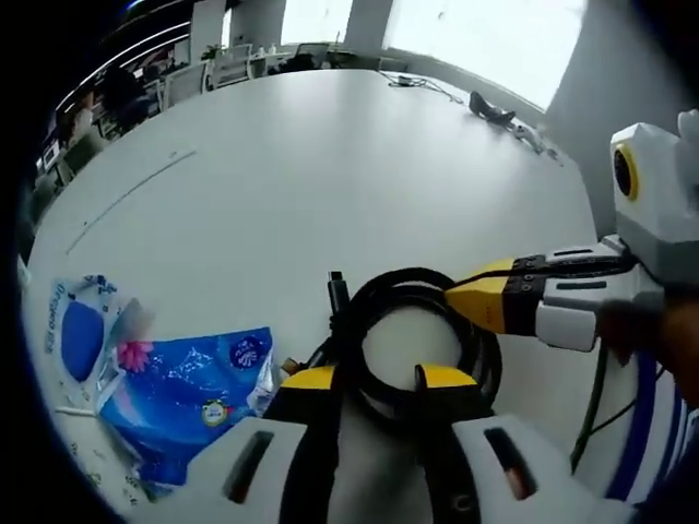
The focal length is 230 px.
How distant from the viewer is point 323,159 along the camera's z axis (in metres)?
0.244

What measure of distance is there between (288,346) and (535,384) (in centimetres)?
18.8

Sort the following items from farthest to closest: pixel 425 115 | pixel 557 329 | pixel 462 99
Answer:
pixel 462 99, pixel 425 115, pixel 557 329

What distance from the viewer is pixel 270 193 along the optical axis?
0.651 ft

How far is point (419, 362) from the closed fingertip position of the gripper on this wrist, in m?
0.036

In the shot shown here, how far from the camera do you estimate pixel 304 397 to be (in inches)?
2.98

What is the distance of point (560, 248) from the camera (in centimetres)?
24.6

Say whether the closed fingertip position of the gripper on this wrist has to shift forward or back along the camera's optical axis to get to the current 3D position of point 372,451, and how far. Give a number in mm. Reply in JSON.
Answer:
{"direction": "back", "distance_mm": 25}

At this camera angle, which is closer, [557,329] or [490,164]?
[557,329]

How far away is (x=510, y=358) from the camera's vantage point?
14.5 centimetres

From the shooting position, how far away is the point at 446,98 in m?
0.663

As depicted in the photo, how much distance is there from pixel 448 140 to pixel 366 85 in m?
0.415

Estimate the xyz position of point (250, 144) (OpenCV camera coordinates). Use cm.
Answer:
(-16.4, -16.9, 25.0)

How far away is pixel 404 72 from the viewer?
159.1cm

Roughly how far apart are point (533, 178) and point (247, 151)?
0.521m

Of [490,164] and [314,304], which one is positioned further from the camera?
[490,164]

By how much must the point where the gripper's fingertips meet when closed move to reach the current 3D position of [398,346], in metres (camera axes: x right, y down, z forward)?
(0.019, -0.001, 0.015)

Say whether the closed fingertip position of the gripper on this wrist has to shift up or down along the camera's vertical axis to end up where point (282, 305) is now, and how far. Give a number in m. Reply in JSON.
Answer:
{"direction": "up", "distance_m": 0.027}

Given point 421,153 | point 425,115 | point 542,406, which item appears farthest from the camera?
point 425,115

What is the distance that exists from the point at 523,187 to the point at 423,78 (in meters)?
1.243

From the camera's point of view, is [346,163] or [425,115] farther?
[425,115]

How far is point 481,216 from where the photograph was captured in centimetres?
23.5

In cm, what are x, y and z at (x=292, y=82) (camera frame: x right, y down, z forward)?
(-24.4, -57.5, 50.8)

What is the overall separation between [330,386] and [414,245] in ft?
0.449

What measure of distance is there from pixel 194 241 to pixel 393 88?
2.419 ft

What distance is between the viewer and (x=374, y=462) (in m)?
0.096

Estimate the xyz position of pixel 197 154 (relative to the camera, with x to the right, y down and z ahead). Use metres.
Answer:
(-0.248, -0.163, 0.228)
